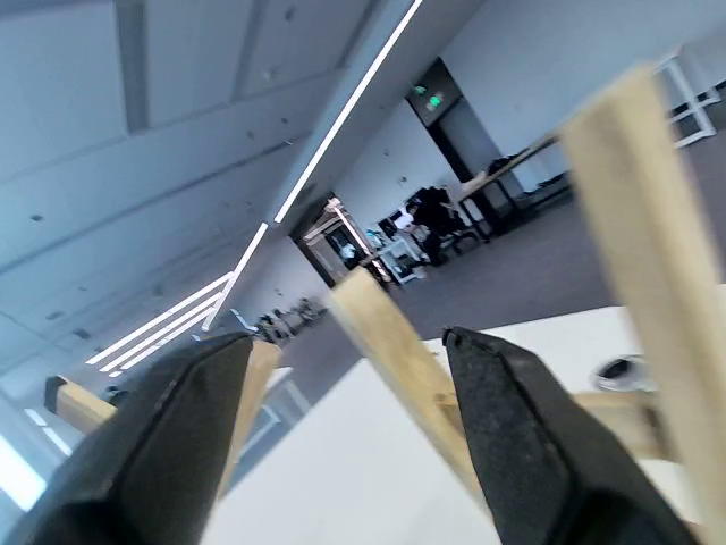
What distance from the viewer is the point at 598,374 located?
1.028 feet

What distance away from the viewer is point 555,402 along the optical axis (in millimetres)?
62

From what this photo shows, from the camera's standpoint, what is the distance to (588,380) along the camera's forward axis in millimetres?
313

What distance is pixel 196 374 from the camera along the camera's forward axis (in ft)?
0.225

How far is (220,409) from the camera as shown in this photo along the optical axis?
0.078 meters

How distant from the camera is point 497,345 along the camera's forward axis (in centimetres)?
7.8

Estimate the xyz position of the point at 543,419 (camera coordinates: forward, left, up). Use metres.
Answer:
(0.058, -0.031, -0.020)

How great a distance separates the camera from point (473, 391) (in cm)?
8.1

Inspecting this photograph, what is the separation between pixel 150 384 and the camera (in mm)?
66

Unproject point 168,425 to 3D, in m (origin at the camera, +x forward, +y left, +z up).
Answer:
(0.060, 0.033, -0.022)

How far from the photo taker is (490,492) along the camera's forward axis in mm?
74
